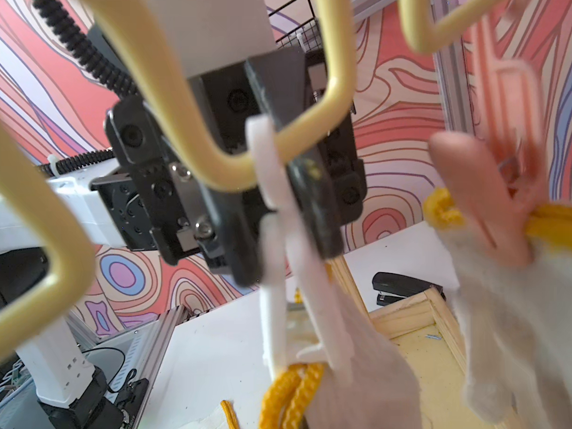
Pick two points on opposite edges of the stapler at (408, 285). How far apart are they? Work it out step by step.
True size ≈ 8.6 cm
Edges: (374, 289), (433, 283)
Size in the image = √((433 − 374)² + (289 − 283)²) = 59 px
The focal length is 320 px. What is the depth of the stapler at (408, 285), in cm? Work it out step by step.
Depth = focal length × true size / size in the image = 320 × 8.6 / 59 = 46.6 cm
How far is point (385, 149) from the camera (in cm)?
63.4
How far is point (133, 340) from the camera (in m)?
0.80
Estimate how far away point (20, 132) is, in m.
0.61
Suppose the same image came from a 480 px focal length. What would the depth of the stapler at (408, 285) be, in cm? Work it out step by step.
Depth = focal length × true size / size in the image = 480 × 8.6 / 59 = 70.0 cm
